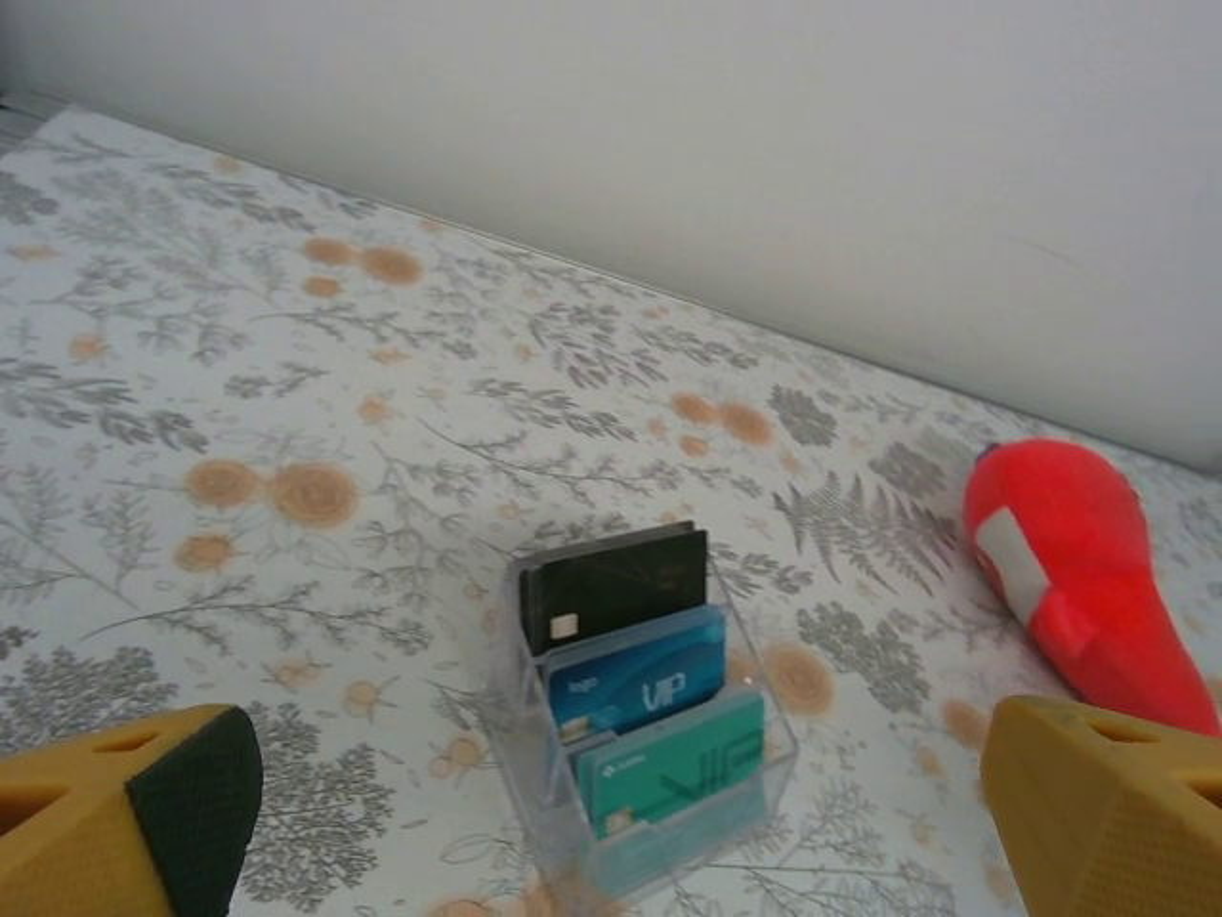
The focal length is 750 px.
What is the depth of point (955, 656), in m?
0.448
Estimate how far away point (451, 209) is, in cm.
61.7
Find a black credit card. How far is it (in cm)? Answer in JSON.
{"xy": [596, 587], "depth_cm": 30.4}
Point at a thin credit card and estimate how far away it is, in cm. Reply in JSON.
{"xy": [669, 765], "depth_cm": 29.0}
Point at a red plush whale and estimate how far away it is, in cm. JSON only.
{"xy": [1054, 516], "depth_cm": 44.4}
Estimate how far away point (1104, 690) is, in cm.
43.3
